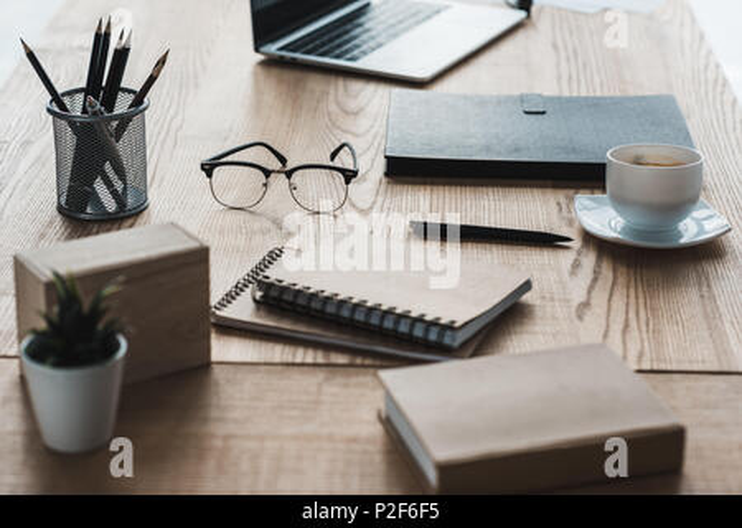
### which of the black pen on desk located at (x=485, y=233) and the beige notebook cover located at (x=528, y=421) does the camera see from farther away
The black pen on desk.

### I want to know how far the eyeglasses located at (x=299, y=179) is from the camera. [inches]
60.5 in.

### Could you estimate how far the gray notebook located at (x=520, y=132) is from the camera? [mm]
1612 mm.

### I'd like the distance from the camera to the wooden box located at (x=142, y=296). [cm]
116.1 cm.

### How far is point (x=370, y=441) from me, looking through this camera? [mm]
1141 mm.

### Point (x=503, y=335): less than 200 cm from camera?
Yes.

